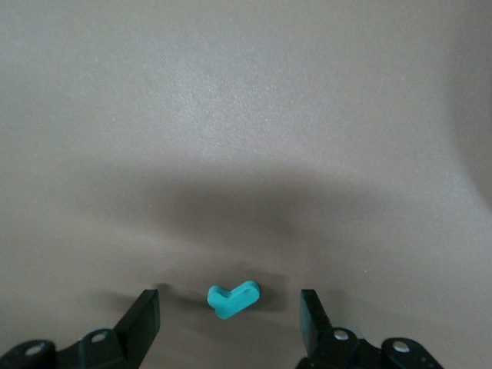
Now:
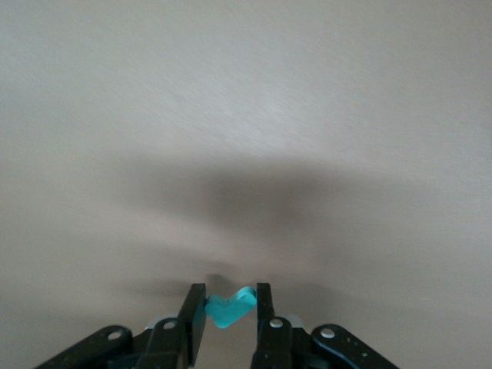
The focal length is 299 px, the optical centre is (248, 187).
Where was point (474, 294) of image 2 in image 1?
[411, 267]
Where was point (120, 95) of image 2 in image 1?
[21, 16]
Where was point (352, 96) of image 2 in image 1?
[286, 38]
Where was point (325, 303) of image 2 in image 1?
[250, 271]
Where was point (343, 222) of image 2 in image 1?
[272, 179]
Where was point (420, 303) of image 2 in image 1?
[354, 275]
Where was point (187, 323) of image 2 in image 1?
on the gripper
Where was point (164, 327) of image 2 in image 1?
on the gripper
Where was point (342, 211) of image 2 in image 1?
[271, 167]
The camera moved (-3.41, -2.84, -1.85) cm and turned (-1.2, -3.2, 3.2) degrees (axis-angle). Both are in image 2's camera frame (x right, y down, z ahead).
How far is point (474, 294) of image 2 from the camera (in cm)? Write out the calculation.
Same point in image 1: (411, 267)
Lens distortion: small
Corrected for the turn = (411, 267) rotated by (1.2, 3.2, -3.2) degrees = (437, 253)
Shift in y = 253 - 294 = -41 px
Pixels from centre = 253 - 187 = 66 px
Depth = (focal length · move down - pixels from centre · move ahead) / shift = (299 · (-2.84) - 66 · (-1.85)) / (-41) = (-849.16 - (-122.1)) / (-41) = -727.06 / (-41) = 17.7 cm
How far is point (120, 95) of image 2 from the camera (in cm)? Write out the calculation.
Same point in image 1: (21, 16)
Lens distortion: small
Corrected for the turn = (21, 16) rotated by (1.2, 3.2, -3.2) degrees = (35, 27)
Shift in x = 35 - 120 = -85 px
Pixels from centre = 35 - 248 = -213 px
Depth = (focal length · move right - pixels from centre · move ahead) / shift = (299 · (-3.41) - (-213) · (-1.85)) / (-85) = (-1019.59 - 394.05) / (-85) = -1413.64 / (-85) = 16.6 cm
